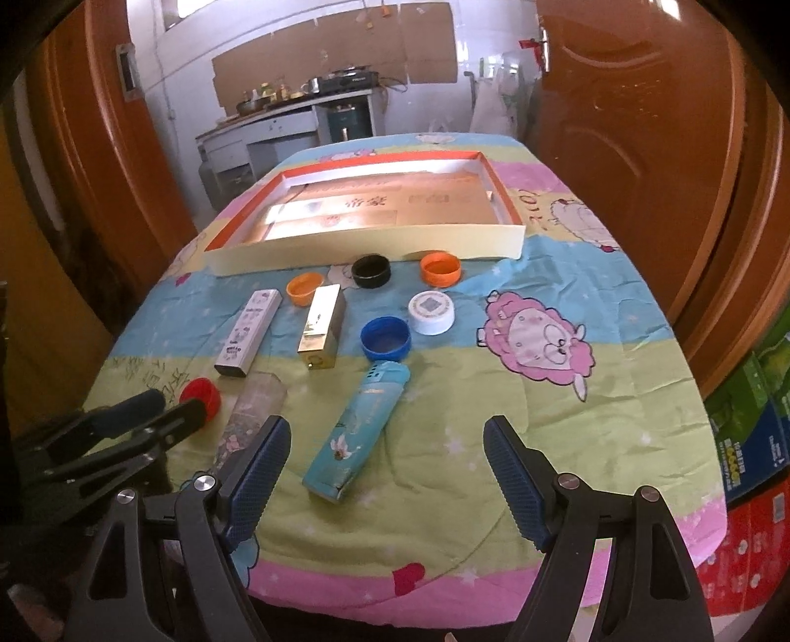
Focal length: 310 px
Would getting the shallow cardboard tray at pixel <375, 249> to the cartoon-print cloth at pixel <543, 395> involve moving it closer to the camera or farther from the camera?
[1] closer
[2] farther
1
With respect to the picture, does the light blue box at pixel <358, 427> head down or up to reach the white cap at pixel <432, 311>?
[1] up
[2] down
1
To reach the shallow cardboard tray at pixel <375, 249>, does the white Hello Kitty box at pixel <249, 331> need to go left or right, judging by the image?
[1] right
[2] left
1
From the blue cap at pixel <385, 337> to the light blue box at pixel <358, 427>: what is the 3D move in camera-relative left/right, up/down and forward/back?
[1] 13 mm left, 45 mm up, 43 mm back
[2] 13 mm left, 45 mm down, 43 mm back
2
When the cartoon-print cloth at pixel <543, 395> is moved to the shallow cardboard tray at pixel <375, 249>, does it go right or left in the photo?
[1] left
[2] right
1
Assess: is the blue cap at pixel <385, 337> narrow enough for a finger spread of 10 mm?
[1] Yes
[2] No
2
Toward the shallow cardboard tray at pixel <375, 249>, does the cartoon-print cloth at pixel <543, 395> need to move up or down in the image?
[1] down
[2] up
2
